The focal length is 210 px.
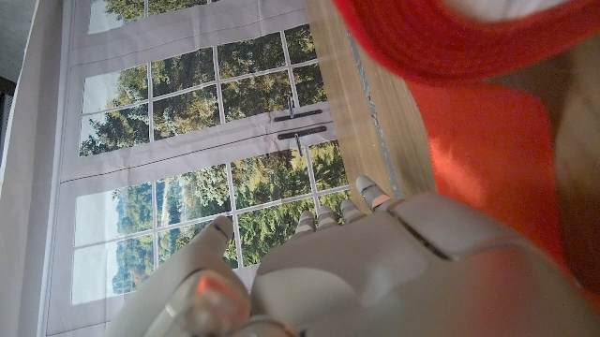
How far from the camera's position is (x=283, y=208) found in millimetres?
494

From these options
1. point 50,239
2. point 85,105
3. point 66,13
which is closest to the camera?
point 50,239

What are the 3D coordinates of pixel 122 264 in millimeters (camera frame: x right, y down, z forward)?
(-408, 196, 491)

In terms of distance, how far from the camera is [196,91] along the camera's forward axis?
0.573 meters

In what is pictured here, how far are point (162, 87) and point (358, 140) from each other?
0.565 metres

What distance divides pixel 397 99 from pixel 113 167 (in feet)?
2.209

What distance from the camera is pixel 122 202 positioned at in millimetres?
524

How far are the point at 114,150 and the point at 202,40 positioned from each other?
1.219 ft

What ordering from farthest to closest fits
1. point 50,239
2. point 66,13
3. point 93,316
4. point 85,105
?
point 66,13 > point 85,105 > point 50,239 > point 93,316

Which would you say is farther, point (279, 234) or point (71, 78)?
point (71, 78)

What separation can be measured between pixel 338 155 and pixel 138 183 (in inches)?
20.17

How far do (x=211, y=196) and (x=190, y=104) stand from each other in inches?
9.62

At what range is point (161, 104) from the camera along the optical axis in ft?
1.890

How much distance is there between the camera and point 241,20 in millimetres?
619

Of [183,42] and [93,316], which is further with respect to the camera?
[183,42]

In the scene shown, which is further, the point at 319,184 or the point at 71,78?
the point at 71,78

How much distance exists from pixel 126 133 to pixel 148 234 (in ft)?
0.873

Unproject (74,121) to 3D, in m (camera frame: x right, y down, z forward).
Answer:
(-0.620, -0.137, 0.585)

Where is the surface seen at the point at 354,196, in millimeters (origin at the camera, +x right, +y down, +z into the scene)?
(130, 44, 459)

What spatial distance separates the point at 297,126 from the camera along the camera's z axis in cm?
53.4

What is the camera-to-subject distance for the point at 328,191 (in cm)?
50.0

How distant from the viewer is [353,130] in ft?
1.162

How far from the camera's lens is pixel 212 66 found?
23.09 inches
